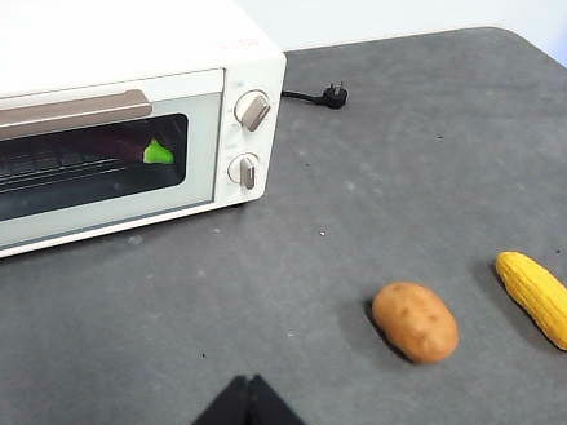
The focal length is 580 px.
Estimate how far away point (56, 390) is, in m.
0.518
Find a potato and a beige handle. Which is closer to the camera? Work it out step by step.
Potato: at (416, 322), depth ≈ 55.0 cm
Beige handle: at (129, 105), depth ≈ 48.9 cm
Comparison: 48.9 < 55.0
Closer: beige handle
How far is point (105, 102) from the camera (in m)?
0.488
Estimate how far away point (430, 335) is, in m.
0.544
